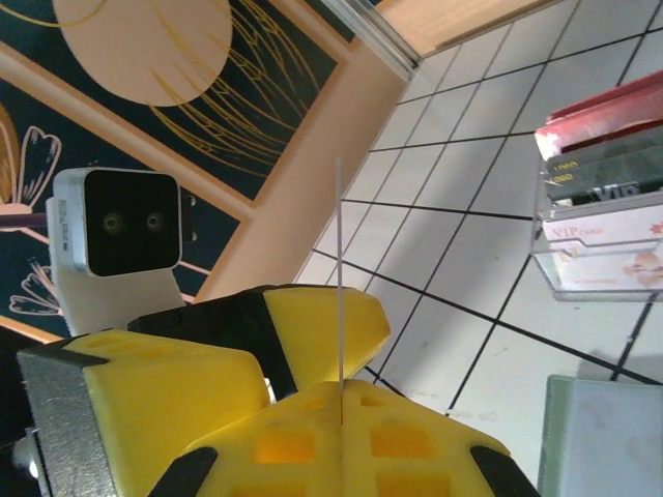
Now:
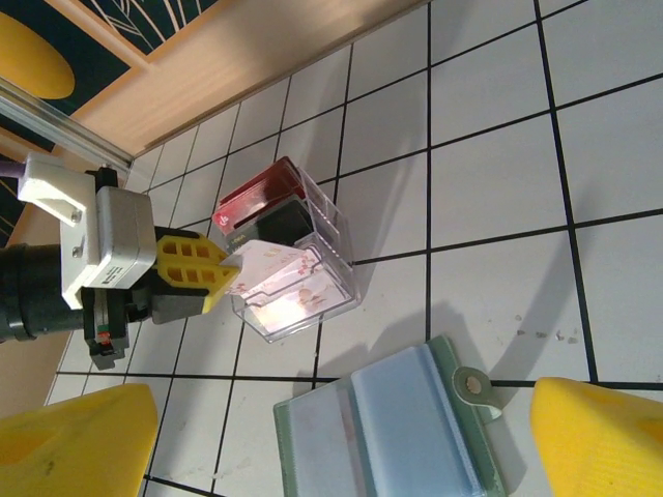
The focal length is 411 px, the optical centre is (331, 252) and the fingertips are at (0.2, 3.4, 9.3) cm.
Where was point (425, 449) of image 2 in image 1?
out of view
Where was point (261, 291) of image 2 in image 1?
[578, 238]
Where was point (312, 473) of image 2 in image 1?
[587, 475]
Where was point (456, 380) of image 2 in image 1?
out of view
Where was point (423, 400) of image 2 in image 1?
out of view
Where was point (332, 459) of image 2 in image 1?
[628, 479]
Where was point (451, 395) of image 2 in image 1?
out of view
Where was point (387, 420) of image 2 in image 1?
out of view
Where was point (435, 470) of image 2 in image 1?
out of view
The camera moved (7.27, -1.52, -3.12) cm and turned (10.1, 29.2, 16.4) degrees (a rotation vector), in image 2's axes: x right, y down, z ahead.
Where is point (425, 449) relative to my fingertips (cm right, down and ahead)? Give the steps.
In image 1: out of view, so can't triangulate
Depth: about 25.6 cm
Right of the camera = (x - centre x) * depth / focal length = (425 - 331) * 25.6 / 411 = 5.9 cm
Down from the camera = (y - centre y) * depth / focal length = (449 - 252) * 25.6 / 411 = 12.3 cm
From the fingertips = (right, down, depth) - fingertips = (5.9, 12.3, 25.6) - (0.2, 3.4, 9.3) = (5.7, 8.9, 16.3) cm
Would the fingertips close on that exact spot? no
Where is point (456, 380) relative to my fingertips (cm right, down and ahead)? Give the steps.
In image 1: out of view, so can't triangulate
Depth: about 22.7 cm
Right of the camera = (x - centre x) * depth / focal length = (456 - 331) * 22.7 / 411 = 6.9 cm
Down from the camera = (y - centre y) * depth / focal length = (380 - 252) * 22.7 / 411 = 7.1 cm
From the fingertips = (right, down, depth) - fingertips = (6.9, 7.1, 22.7) - (0.2, 3.4, 9.3) = (6.7, 3.7, 13.4) cm
Would the fingertips close on that exact spot? no
